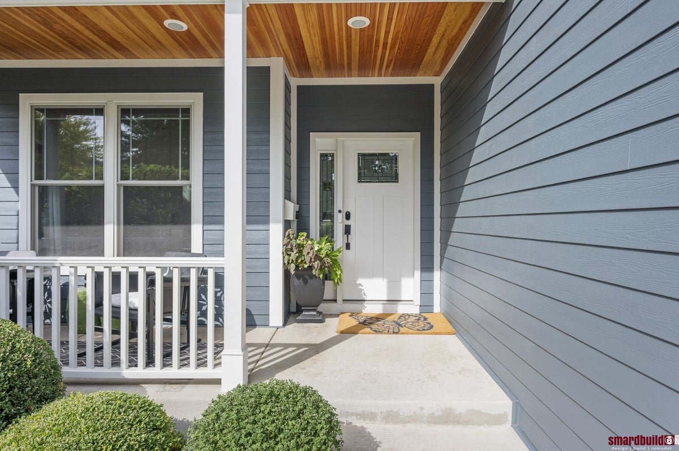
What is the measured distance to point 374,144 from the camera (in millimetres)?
4270

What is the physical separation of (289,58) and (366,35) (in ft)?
2.86

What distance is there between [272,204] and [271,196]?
8cm

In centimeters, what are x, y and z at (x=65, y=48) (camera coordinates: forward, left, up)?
(339, 252, 162)

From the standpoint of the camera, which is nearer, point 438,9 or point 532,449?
point 532,449

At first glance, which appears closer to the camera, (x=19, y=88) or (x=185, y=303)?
(x=185, y=303)

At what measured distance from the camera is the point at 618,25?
1318 mm

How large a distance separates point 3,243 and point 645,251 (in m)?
5.00

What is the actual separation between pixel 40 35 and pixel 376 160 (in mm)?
3306

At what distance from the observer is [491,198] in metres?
2.49

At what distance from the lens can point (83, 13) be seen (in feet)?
9.00

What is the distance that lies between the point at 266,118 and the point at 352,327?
217 centimetres

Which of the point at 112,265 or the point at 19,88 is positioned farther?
the point at 19,88

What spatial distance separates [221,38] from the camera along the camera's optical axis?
3.18 metres

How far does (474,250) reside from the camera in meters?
2.87

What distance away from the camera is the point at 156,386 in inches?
92.3

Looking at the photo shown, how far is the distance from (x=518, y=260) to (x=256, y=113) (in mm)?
2692

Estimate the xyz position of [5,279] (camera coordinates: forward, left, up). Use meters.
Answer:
(2.45, 2.22, -0.36)

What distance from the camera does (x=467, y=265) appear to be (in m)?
3.05

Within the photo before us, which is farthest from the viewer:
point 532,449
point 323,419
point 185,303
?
point 185,303

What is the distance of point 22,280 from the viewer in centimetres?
244

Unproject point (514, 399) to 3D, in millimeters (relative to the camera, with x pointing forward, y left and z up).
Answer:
(2072, -980, -980)

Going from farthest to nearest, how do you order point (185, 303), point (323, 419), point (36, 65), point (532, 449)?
point (36, 65) > point (185, 303) > point (532, 449) > point (323, 419)
